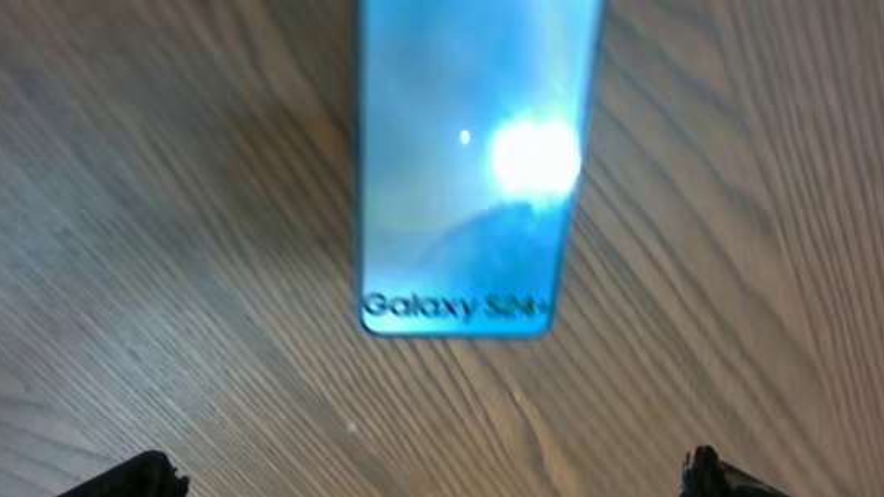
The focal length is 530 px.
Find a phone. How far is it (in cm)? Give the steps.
Pixel: (477, 66)
Edge pixels: (358, 168), (580, 168)
Size in pixels = 580 - 358 = 222 px
Physical size ≈ 7.6 cm
Distance from the camera = focal length · physical size / size in pixels = 530 · 7.6 / 222 = 18.1 cm
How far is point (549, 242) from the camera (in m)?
0.19
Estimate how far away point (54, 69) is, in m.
0.16
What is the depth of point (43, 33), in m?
0.16
